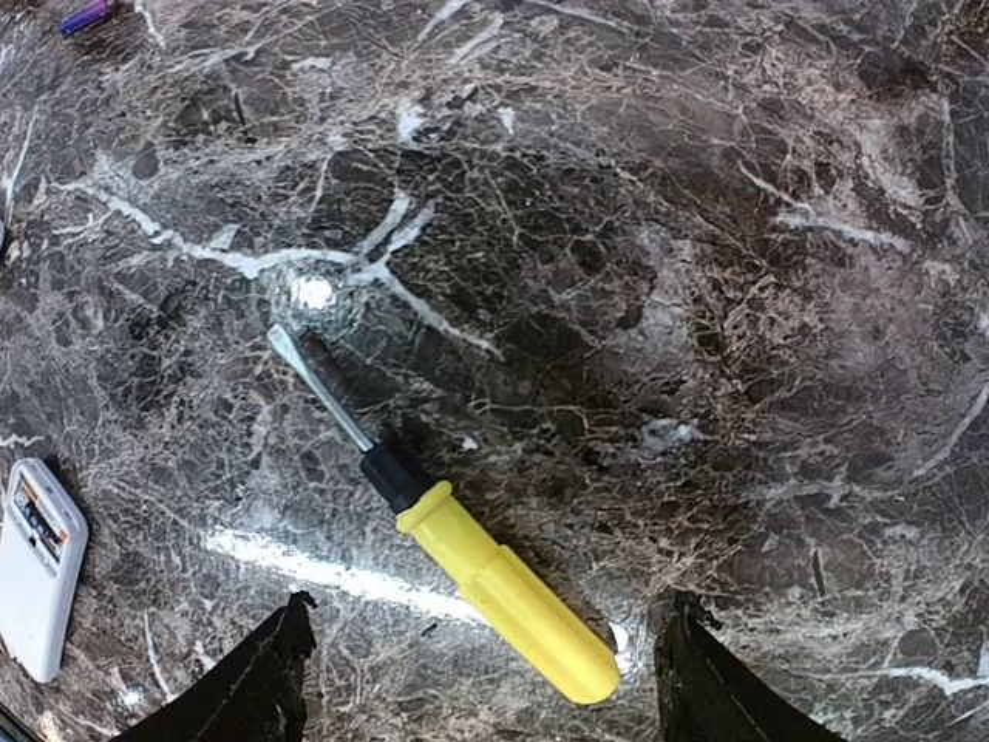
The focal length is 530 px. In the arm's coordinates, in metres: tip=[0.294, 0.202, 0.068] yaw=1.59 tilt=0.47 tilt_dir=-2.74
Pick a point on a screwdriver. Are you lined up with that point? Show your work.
Screwdriver: pixel (492, 578)
Spot straight below the gripper: (511, 564)
Offset right in the picture ≈ -0.004 m
Offset up in the picture ≈ -0.004 m
Picture right, in the arm's axes = (cos(yaw), sin(yaw)) = (cos(1.59), sin(1.59)) = (-0.019, 1.000)
Picture up, in the arm's axes = (-sin(yaw), cos(yaw)) = (-1.000, -0.019)
Move = offset right × picture right + offset up × picture up = -0.004 × (-0.019, 1.000) + (-0.004) × (-1.000, -0.019) = (0.004, -0.004) m
New position = tip + move = (0.294, 0.202) + (0.004, -0.004) = (0.298, 0.198) m
Distance to move = √(0.004² + (-0.004)²) = 0.006 m
Lined up (within 0.02 m)? 0.006 < 0.02, so yes
